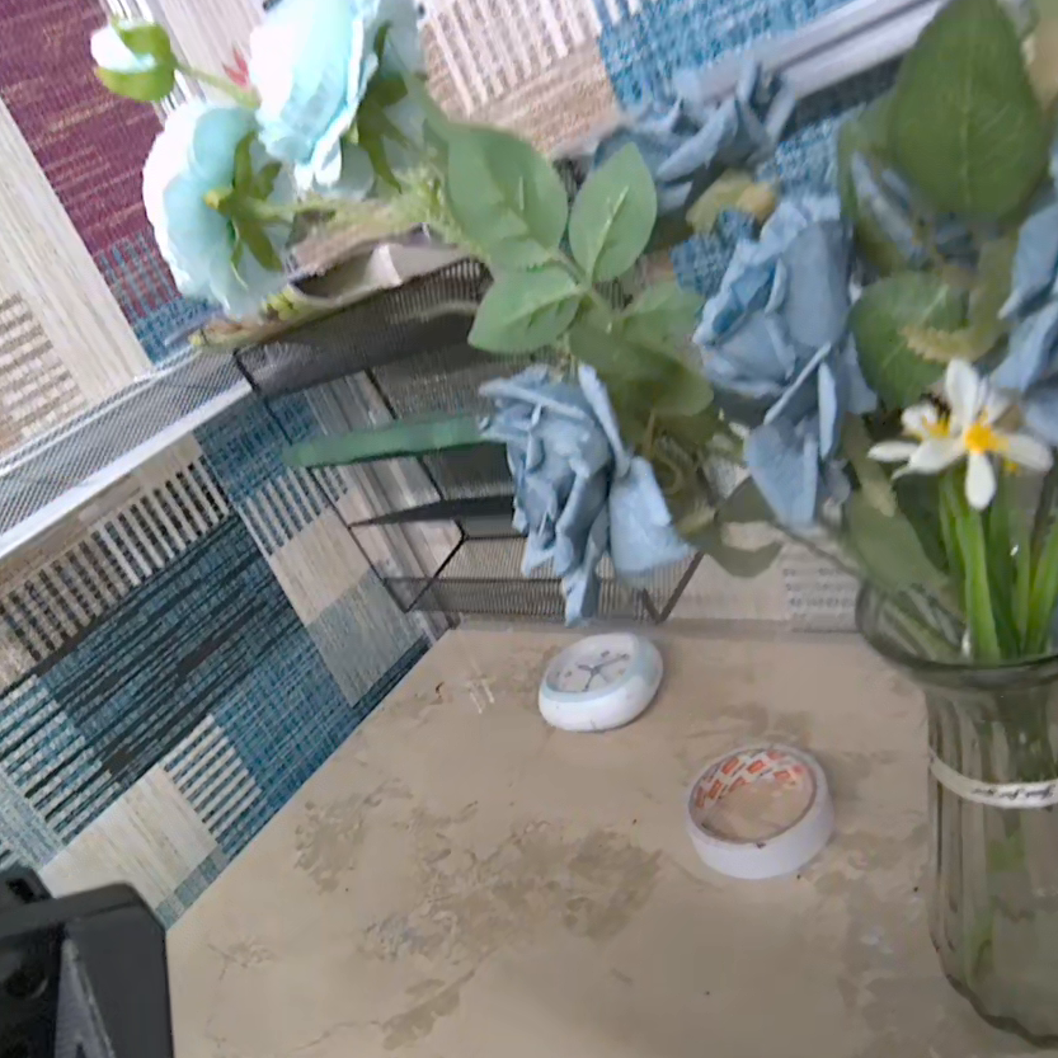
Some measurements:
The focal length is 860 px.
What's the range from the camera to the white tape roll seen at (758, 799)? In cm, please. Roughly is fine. It's 57 centimetres away.
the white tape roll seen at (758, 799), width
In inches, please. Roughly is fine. Maybe 3 inches.
